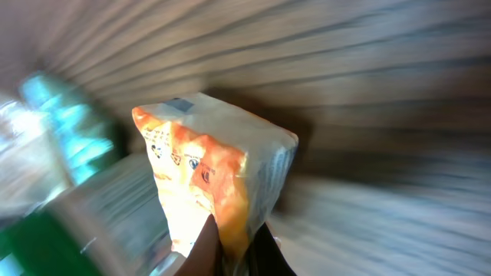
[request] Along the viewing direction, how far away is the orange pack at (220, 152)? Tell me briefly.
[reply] Looks like 6.8 cm.
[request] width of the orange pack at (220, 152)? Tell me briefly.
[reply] Roughly 4.8 cm.
